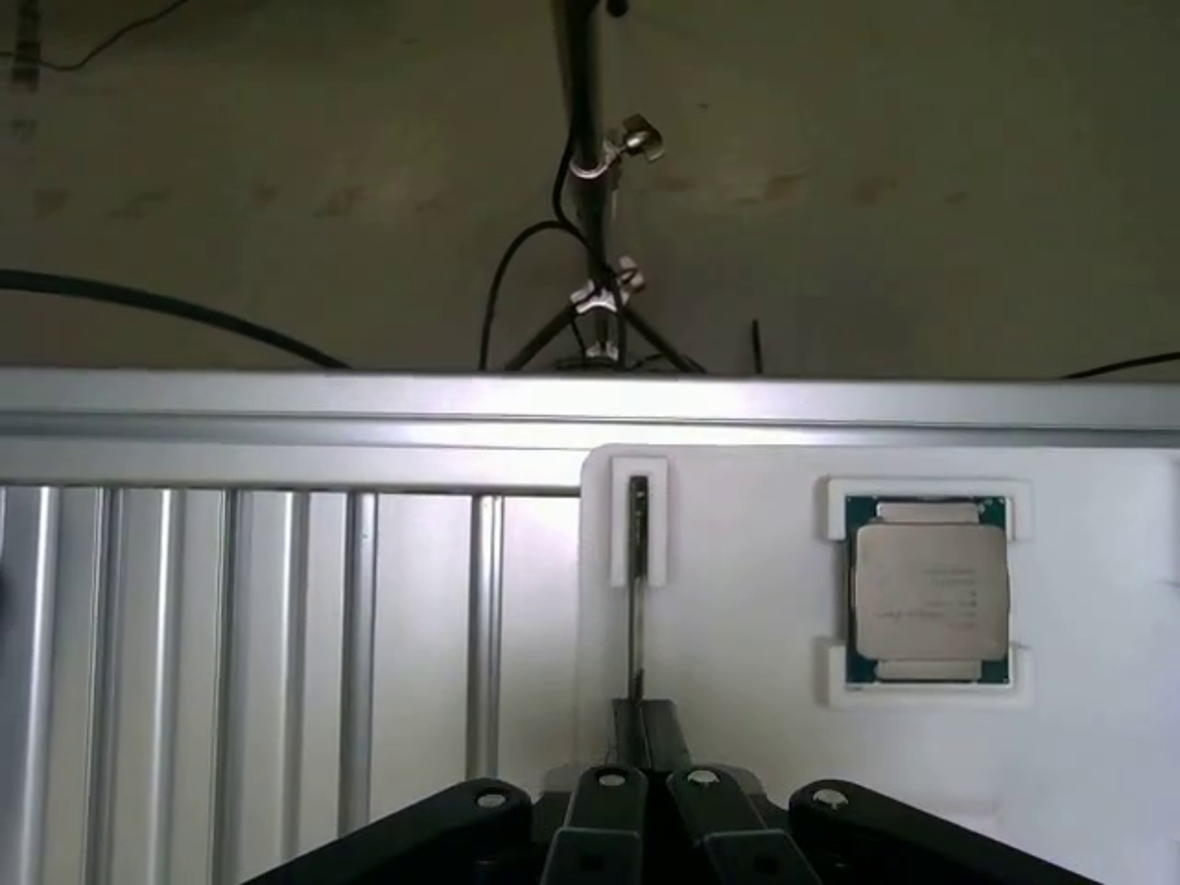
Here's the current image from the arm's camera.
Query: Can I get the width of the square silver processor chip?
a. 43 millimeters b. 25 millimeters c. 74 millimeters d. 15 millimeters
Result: a
